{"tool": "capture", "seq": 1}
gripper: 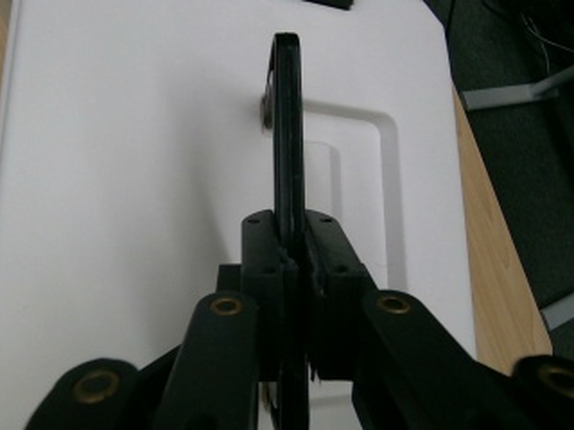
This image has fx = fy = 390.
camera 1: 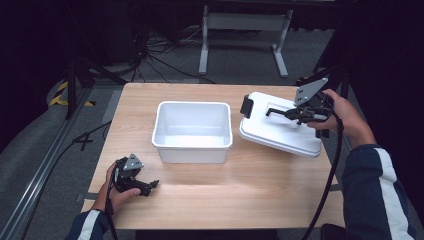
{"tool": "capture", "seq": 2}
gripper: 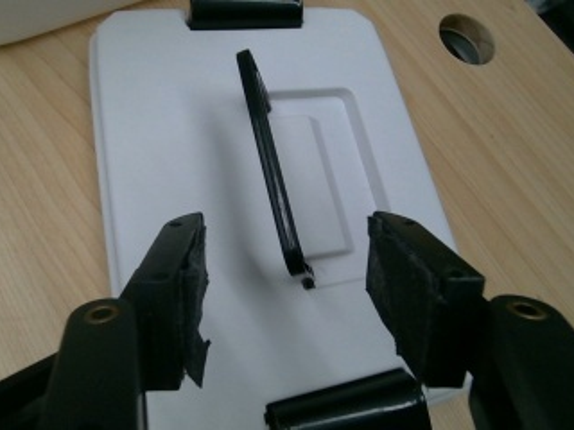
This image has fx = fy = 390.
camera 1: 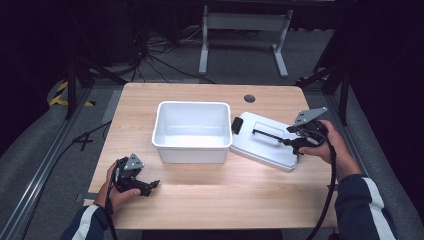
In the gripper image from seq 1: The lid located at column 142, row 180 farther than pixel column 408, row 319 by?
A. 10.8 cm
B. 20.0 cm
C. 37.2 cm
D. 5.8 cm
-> A.
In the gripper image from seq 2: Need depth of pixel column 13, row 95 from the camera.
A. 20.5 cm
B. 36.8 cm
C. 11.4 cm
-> A.
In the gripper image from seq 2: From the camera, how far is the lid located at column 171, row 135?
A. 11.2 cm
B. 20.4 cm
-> B.
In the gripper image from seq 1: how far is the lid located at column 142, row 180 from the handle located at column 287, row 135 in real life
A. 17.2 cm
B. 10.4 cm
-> B.
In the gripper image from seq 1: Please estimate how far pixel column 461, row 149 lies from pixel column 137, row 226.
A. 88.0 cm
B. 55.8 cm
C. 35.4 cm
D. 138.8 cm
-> C.
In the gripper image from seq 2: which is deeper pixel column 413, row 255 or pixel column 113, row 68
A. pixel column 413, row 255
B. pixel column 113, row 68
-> B.
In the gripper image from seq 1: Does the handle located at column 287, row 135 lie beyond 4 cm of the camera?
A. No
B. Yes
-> B.
